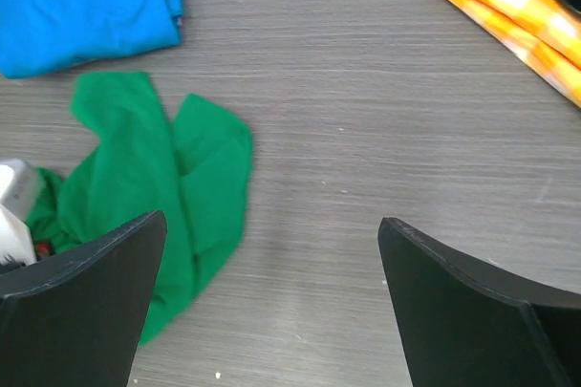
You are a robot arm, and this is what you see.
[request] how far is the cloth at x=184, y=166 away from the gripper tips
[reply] 25.9 centimetres.
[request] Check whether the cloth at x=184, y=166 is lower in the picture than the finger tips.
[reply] No.
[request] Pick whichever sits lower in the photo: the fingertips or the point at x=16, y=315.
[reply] The point at x=16, y=315.
